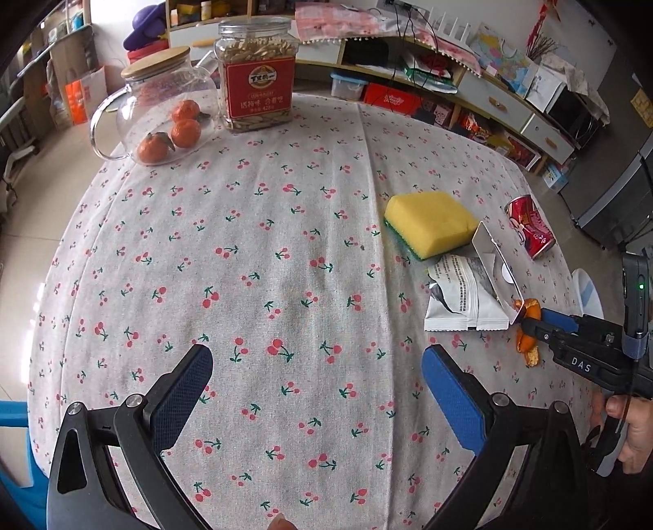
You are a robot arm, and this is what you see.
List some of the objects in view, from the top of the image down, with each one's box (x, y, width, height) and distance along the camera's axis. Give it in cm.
1. glass pitcher: [90, 46, 130, 120]; 20.8 cm
2. clear plastic container: [331, 72, 38, 29]; 92.8 cm
3. red box: [364, 83, 57, 33]; 95.5 cm
4. yellow sponge: [384, 191, 94, 69]; 19.8 cm
5. white plastic packet: [424, 254, 85, 77]; 18.3 cm

